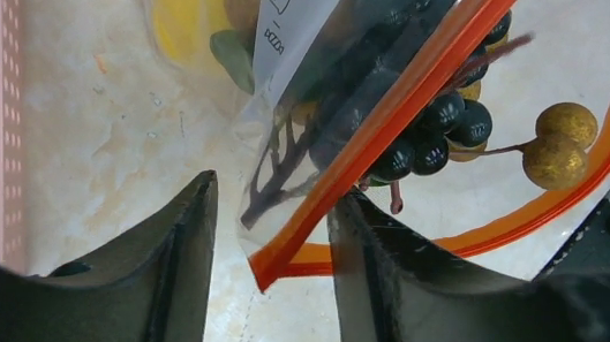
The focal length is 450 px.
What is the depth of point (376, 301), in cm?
7.5
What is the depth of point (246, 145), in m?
0.328
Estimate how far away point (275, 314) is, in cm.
32.1
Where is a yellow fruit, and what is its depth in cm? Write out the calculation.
Location: (555, 161)
Edge pixels: (555, 134), (555, 189)
Span in pixels = 189 - 134 = 55 px
True span ~ 2.0 cm
Depth = focal length * true span / span in pixels = 450 * 2.0 / 55 = 16.4 cm
